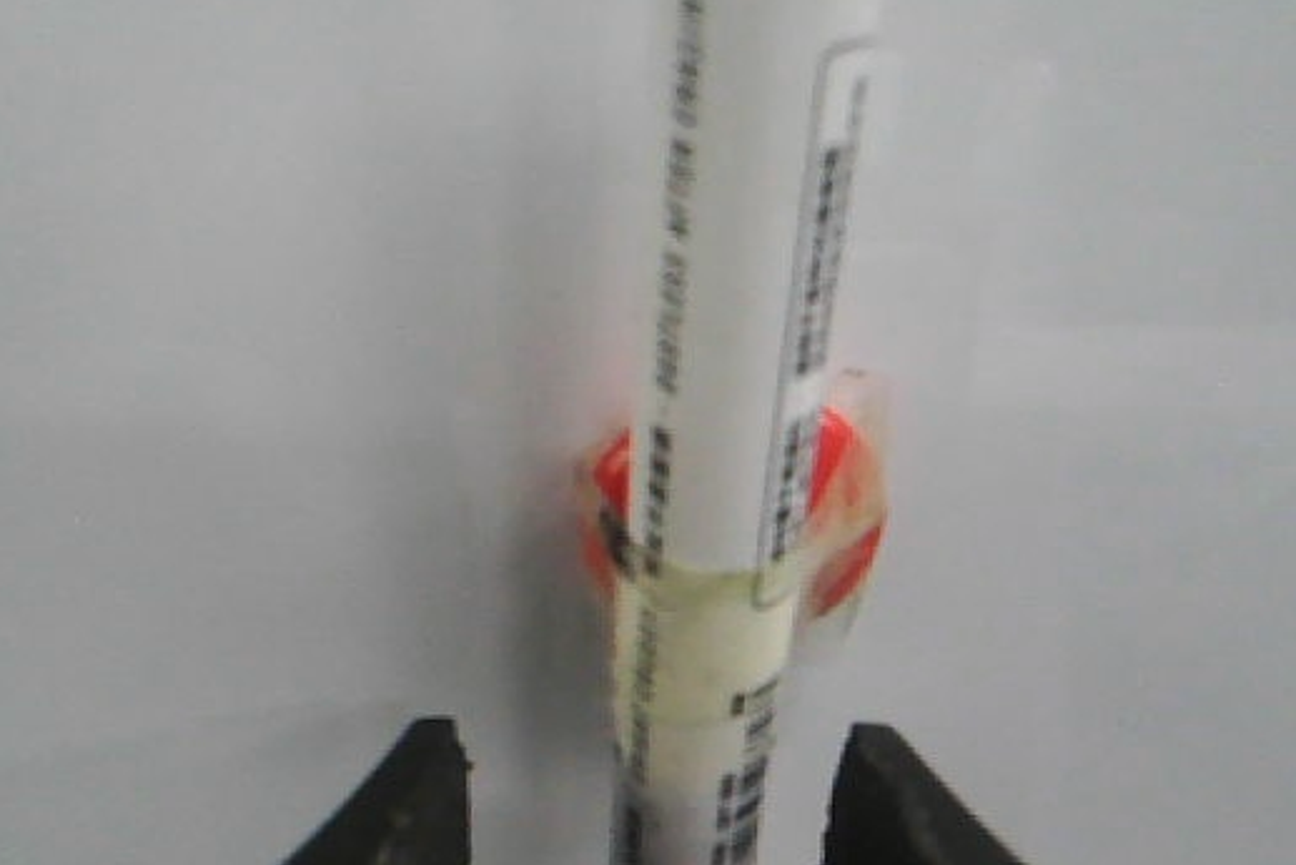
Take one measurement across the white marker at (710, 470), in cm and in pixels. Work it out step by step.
True size ≈ 1.4 cm
Edges: (633, 463), (808, 479)
Size in the image = sqrt((808 - 633)^2 + (479 - 463)^2) = 176 px
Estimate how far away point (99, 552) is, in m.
0.118
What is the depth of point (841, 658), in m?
0.137
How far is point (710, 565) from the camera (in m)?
0.101
